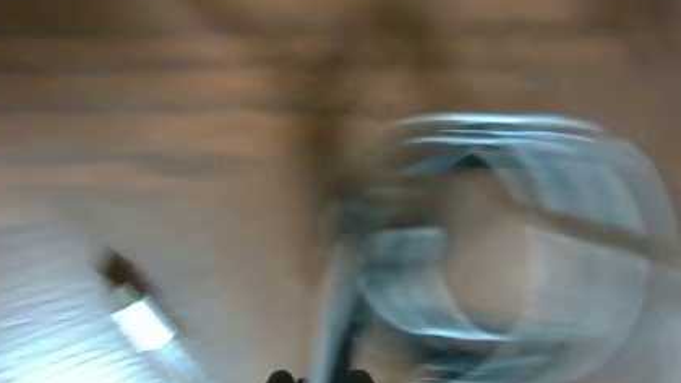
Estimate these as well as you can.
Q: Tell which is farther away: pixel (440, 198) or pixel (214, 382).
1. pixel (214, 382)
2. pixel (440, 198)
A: 2
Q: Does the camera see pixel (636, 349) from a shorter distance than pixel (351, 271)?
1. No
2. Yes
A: 1
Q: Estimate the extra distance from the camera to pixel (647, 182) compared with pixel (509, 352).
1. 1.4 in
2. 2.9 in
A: 2
